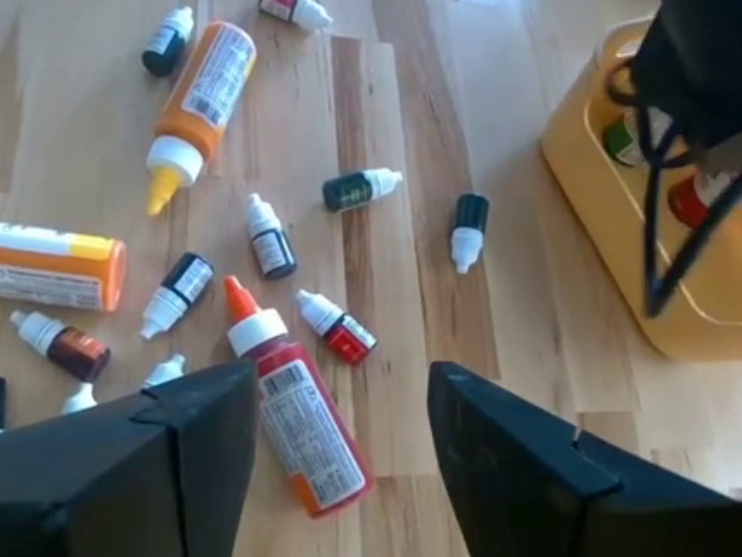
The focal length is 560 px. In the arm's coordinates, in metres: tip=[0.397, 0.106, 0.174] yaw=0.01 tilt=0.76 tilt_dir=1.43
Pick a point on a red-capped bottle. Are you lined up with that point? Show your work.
Red-capped bottle: at (300, 400)
Going straight down, the gripper lands at: (266, 464)
Offset right in the picture ≈ 0.012 m
Offset up in the picture ≈ 0.026 m
Picture right, in the arm's axes = (cos(yaw), sin(yaw)) = (cos(0.01), sin(0.01)) = (1.000, 0.010)
Picture up, in the arm's axes = (-sin(yaw), cos(yaw)) = (-0.010, 1.000)
Move = offset right * picture right + offset up * picture up = 0.012 * (1.000, 0.010) + 0.026 * (-0.010, 1.000) = (0.012, 0.026) m
Goal = tip + move = (0.397, 0.106) + (0.012, 0.026) = (0.409, 0.132) m
Length of the move = sqrt(0.012^2 + 0.026^2) = 0.029 m
Lined up (within 0.02 m)? 0.029 >= 0.02, so no
